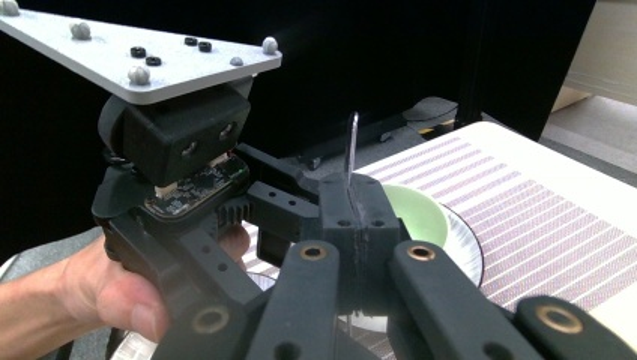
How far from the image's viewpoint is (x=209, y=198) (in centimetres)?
13.2

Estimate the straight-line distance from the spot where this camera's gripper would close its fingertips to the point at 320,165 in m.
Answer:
1.50

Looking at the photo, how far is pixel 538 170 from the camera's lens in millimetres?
441

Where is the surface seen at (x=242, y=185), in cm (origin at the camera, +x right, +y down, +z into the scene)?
(-3.4, 0.3, 14.8)

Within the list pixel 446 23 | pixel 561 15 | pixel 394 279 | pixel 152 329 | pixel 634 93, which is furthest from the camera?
pixel 446 23

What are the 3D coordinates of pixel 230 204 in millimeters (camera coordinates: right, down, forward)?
(-38, 11, 142)

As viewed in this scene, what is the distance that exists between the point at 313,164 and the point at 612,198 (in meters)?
1.27

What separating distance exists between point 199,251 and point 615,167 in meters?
1.79

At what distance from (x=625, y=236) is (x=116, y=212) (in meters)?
0.46

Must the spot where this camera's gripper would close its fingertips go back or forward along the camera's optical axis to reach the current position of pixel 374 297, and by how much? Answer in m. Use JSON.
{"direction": "back", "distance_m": 0.032}

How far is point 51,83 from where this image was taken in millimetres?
977

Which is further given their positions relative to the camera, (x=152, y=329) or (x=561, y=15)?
(x=561, y=15)

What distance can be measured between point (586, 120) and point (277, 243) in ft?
6.73

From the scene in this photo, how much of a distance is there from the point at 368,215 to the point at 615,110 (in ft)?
7.27

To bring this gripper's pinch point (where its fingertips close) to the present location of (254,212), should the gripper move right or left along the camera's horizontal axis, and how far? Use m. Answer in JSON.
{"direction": "left", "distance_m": 0.038}

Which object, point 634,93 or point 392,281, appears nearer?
point 392,281

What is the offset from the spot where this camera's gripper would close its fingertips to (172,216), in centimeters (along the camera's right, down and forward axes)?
(-6.2, 0.7, 0.6)

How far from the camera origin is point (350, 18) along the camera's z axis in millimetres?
1313

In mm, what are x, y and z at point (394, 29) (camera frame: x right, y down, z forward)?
(335, -656, 1423)

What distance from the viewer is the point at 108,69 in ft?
0.30

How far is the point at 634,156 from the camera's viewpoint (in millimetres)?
1383

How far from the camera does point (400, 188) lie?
34.7cm

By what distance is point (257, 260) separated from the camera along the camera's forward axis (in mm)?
391

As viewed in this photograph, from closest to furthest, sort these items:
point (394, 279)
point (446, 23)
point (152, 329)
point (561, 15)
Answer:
point (394, 279) < point (152, 329) < point (561, 15) < point (446, 23)

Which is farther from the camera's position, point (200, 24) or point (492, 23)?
point (492, 23)

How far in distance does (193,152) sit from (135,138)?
1.8 centimetres

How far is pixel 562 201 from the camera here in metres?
0.39
